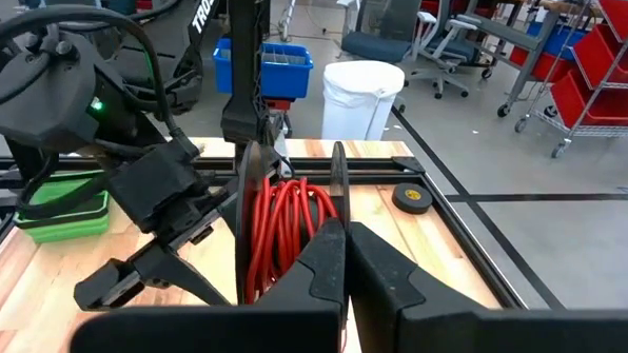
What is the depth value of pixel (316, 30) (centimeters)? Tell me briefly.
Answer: Measured from the camera, pixel (316, 30) is 477.6 cm away.
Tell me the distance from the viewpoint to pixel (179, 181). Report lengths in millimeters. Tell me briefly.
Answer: Pixel (179, 181) appears at a camera distance of 237 mm.
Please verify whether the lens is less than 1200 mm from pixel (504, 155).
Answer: no
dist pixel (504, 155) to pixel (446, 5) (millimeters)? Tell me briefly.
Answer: A string stretched from pixel (504, 155) to pixel (446, 5) would measure 1626 mm.
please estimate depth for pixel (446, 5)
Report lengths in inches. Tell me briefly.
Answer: Pixel (446, 5) is at a depth of 127.9 in.
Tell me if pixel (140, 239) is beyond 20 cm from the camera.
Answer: yes
